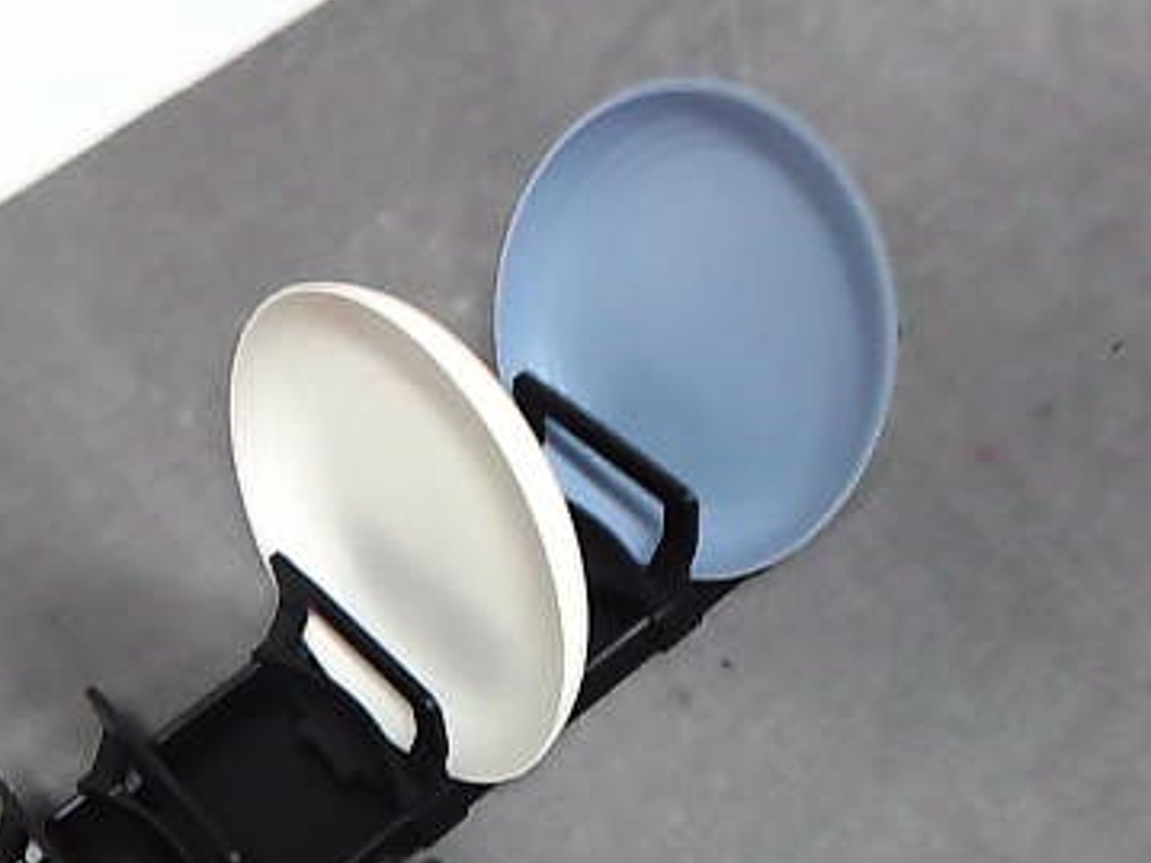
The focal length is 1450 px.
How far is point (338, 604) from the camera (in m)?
0.573
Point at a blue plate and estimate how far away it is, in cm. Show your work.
Pixel: (694, 271)
Endpoints: (602, 419), (848, 180)
Size in the image = sqrt((848 - 602)^2 + (419 - 180)^2) = 343 px
Physical size ≈ 14.5 cm
Depth = focal length * physical size / size in the image = 1450 * 14.5 / 343 = 61.3 cm
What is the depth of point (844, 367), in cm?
54.9
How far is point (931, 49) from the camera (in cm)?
80.9
